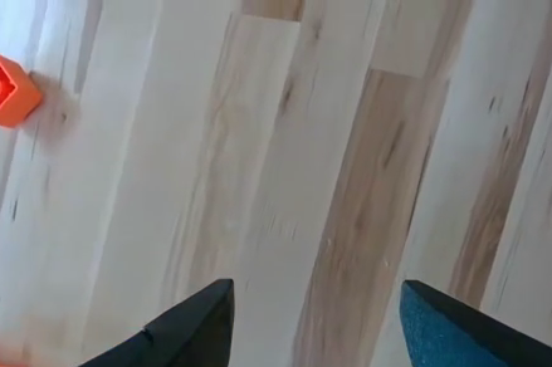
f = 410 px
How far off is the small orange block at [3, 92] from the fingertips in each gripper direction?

Left: 189 mm, up: 50 mm, forward: 170 mm.

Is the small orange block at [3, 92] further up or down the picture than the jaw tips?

Up.

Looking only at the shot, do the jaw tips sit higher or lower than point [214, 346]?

Higher.

